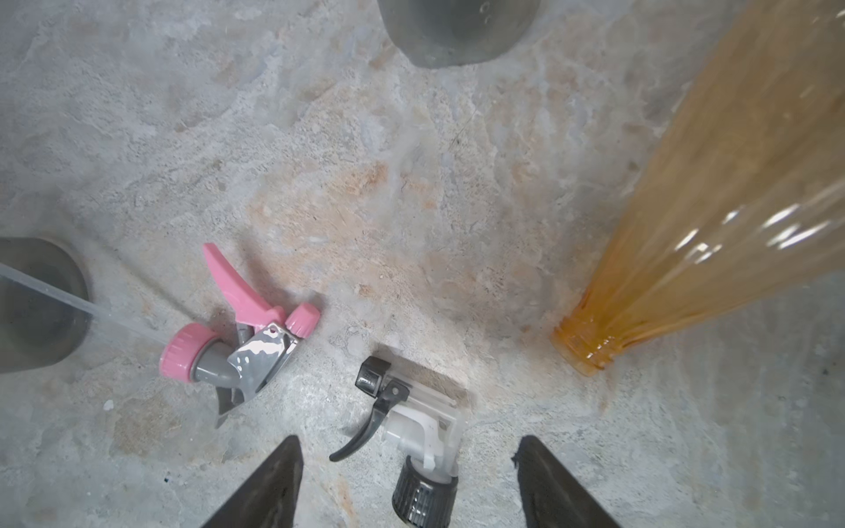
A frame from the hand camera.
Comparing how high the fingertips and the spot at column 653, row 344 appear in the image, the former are lower.
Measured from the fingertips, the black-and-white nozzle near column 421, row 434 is 76 mm away.
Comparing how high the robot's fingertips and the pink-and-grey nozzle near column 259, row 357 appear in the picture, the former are lower.
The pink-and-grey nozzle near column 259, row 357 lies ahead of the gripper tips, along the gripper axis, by 73 mm.
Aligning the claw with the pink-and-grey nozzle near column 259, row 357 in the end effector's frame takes 89 mm left and 27 mm down.
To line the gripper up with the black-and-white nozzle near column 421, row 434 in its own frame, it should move 6 mm right and 57 mm down.
